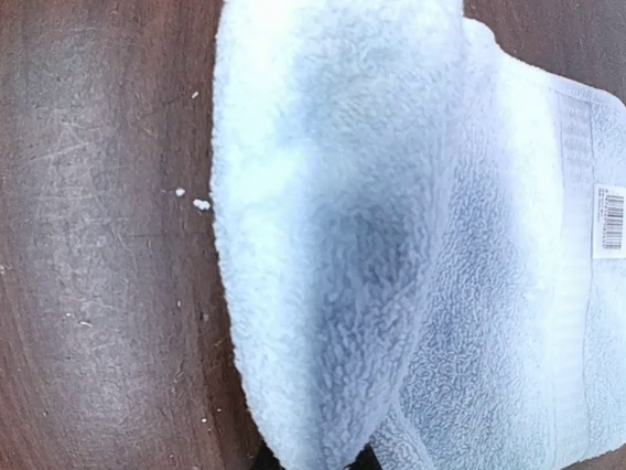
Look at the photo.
| deeper object, pixel 473,9 vs pixel 54,419 | Pixel 473,9. |
| pixel 472,275 distance from pixel 192,311 | 85 millimetres. |
| pixel 472,275 camera range | 109 millimetres. |
| pixel 104,294 range from camera | 97 millimetres. |
| pixel 50,163 distance to camera | 91 millimetres. |
| est. distance pixel 104,294 to pixel 118,54 | 72 millimetres. |
